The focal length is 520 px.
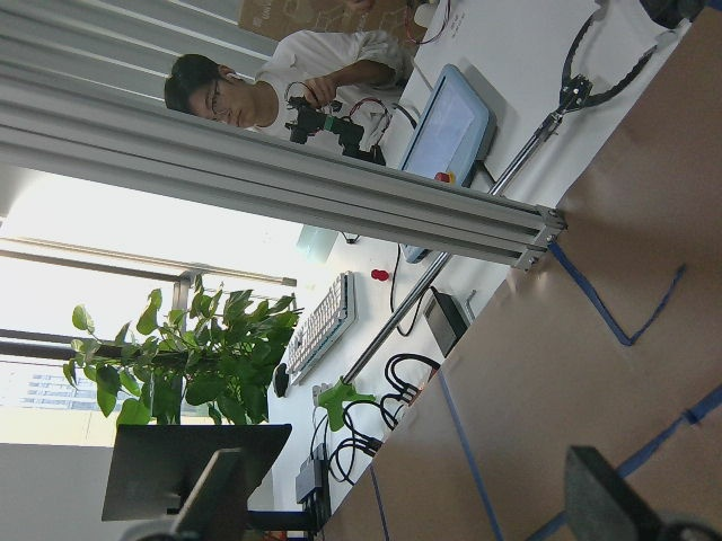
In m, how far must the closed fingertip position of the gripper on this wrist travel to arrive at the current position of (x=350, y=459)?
0.924

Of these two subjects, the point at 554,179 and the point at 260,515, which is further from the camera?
the point at 260,515

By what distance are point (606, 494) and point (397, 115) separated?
1.081m

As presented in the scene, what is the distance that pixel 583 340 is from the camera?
1.571 feet

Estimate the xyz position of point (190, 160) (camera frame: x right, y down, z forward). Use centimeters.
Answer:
(-13.1, -8.3, 39.8)

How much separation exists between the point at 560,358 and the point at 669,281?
12.9 cm

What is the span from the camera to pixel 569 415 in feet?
1.576

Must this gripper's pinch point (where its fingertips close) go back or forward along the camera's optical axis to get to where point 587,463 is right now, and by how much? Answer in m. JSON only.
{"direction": "back", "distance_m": 0.028}

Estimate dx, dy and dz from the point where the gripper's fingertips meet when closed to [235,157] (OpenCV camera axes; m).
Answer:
(-0.111, -0.145, 0.245)

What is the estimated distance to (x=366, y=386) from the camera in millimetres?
989

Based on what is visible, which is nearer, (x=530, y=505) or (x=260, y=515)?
(x=530, y=505)

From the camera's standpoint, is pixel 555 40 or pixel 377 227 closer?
pixel 377 227

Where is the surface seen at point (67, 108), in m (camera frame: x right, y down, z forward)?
(-0.206, -0.113, 0.364)

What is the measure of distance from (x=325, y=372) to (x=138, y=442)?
0.468m

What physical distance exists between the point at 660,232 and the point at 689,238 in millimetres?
27

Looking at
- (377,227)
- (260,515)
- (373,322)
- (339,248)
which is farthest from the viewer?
(339,248)

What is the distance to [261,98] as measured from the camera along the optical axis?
139.4 cm

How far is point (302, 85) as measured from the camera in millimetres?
1349

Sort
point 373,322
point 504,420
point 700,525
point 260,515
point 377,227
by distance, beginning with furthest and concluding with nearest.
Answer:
point 260,515
point 373,322
point 504,420
point 377,227
point 700,525

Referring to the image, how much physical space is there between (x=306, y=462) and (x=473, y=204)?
0.972m

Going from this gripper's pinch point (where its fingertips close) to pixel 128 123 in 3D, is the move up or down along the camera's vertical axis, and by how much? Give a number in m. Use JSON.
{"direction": "up", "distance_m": 0.164}

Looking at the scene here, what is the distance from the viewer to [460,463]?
0.618 m

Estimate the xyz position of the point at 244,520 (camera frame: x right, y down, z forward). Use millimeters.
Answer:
(-33, 69, 145)

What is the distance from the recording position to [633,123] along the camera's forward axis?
0.466 metres

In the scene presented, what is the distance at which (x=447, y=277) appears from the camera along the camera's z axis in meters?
0.836

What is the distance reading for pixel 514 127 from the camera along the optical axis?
29.15 inches

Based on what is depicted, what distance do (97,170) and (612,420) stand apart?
0.457m
